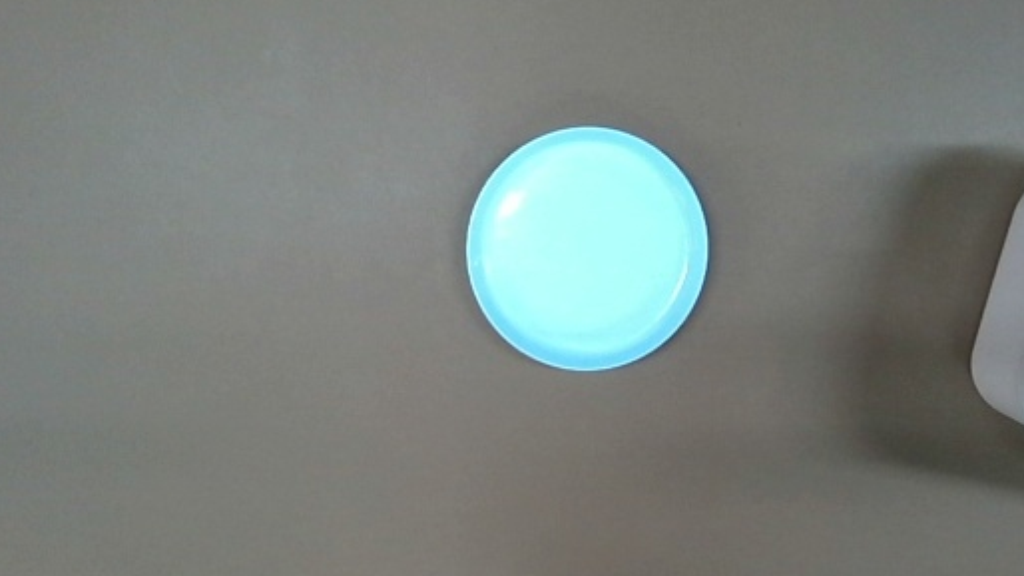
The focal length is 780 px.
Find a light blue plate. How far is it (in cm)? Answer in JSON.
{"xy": [586, 244], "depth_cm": 60.5}
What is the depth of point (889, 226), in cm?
60.0
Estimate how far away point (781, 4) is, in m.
0.576
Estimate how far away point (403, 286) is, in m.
0.625
